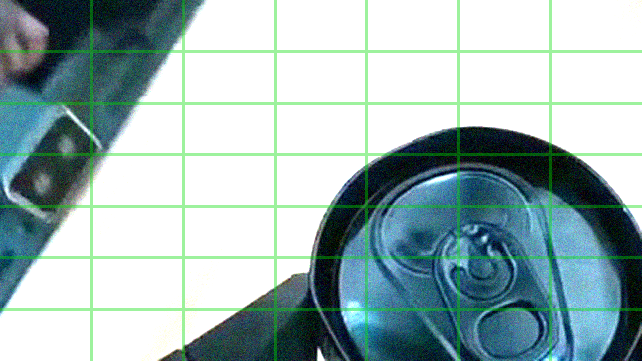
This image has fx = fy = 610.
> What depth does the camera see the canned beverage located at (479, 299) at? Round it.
~4 inches
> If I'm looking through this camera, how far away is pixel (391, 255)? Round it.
~4 inches
